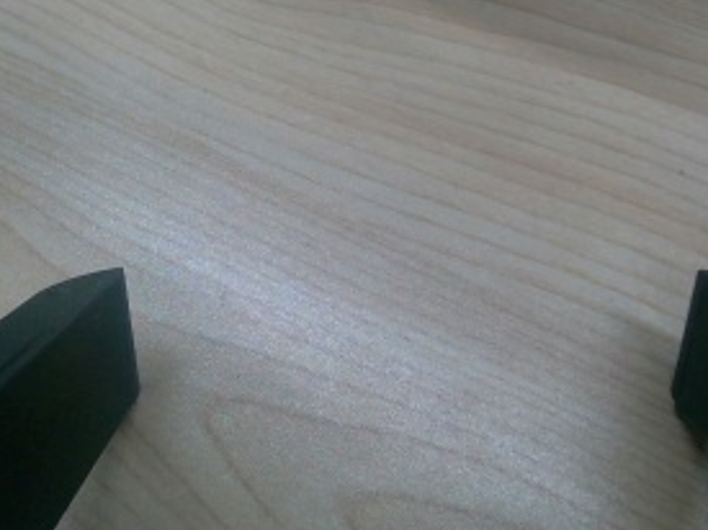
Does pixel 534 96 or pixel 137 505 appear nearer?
pixel 137 505

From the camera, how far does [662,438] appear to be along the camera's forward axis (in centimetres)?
9.6

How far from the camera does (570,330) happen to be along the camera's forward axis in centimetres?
10.5

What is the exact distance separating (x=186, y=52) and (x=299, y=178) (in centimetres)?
4.9

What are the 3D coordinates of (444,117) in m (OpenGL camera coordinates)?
(0.021, 0.034, -0.129)

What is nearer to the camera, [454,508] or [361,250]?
[454,508]

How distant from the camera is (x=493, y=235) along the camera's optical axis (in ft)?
0.377

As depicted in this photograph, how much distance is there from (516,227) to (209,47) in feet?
0.289

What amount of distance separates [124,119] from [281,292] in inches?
2.35

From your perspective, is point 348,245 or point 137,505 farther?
point 348,245

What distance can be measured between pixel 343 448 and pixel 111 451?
4.0 cm

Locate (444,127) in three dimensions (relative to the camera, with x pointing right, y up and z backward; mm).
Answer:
(21, 32, -127)

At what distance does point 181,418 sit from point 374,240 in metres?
0.050

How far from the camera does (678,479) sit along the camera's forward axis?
0.307ft

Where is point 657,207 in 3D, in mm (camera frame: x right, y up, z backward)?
(64, 12, -117)

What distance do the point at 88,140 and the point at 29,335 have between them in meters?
0.078

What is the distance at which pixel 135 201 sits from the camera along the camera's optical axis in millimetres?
121

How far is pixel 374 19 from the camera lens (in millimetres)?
143

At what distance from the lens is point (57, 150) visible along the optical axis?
0.128 m

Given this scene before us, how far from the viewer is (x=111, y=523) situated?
0.092 m

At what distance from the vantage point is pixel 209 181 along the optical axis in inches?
4.83
